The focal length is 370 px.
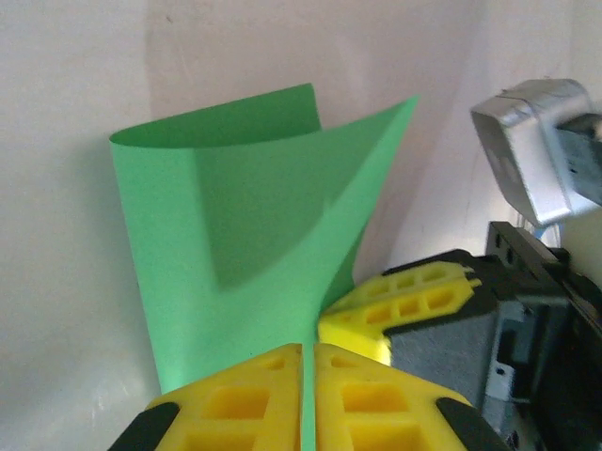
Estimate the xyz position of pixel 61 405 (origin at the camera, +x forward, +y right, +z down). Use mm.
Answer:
(94, -61, 46)

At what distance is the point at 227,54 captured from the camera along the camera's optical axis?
0.12m

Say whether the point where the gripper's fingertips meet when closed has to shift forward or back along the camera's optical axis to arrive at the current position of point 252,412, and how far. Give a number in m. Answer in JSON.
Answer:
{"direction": "back", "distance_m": 0.022}

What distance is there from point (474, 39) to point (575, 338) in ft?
0.68

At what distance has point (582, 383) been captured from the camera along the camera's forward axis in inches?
4.43

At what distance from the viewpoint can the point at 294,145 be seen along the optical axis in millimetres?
140

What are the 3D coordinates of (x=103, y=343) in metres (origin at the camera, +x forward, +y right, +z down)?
(0.099, -0.054, 0.032)

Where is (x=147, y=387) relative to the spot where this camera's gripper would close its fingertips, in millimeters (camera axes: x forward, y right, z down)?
(15, -47, 13)

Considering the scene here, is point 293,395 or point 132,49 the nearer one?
point 293,395

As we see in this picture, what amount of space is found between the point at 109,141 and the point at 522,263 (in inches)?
5.69

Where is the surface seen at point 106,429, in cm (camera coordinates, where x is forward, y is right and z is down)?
(10.2, -5.4, 5.7)

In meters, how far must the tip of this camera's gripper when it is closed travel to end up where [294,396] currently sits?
0.03

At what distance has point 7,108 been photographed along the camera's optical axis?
8.1 centimetres

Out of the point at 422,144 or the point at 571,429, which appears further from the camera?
the point at 422,144

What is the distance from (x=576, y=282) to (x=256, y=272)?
11.3 cm

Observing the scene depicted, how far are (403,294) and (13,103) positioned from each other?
0.433 ft

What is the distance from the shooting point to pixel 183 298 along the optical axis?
11.4 centimetres

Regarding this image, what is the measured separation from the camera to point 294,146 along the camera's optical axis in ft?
0.46

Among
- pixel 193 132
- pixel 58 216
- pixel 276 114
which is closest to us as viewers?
pixel 58 216

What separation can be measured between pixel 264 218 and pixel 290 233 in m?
0.01

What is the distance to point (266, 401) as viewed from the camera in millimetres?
70

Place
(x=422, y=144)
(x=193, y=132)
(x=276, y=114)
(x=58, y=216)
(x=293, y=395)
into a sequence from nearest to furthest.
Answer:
(x=293, y=395) < (x=58, y=216) < (x=193, y=132) < (x=276, y=114) < (x=422, y=144)

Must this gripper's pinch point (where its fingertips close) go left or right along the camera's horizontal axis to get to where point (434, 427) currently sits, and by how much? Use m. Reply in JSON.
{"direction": "right", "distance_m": 0.019}

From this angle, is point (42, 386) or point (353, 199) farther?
point (353, 199)

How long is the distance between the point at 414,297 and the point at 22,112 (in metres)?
0.13

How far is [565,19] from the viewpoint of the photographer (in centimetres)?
40.3

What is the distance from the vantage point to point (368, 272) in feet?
0.60
